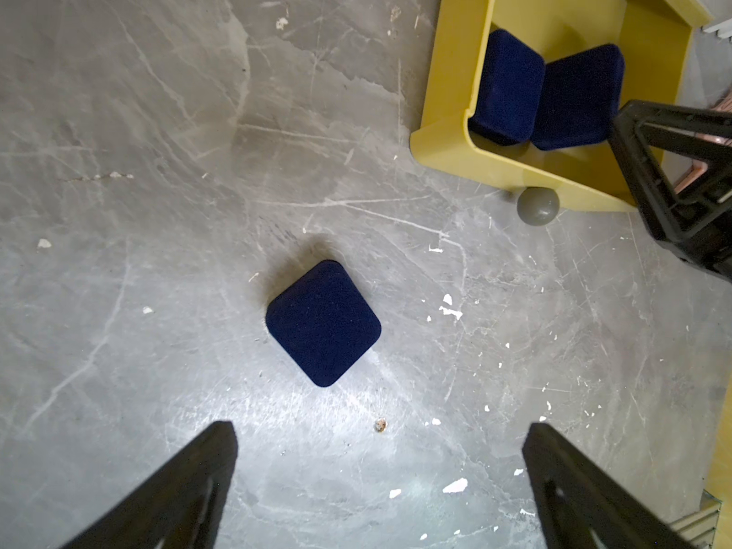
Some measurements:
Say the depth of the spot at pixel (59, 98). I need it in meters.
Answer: Its depth is about 0.142 m.
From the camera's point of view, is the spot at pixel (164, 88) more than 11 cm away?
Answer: Yes.
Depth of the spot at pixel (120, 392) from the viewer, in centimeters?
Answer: About 16.7 cm from the camera.
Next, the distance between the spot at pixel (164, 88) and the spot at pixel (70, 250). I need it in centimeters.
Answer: It's about 8.7 cm.
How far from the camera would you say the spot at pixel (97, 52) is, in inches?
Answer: It's about 5.7 in away.
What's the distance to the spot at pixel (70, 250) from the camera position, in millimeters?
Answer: About 151 mm from the camera.
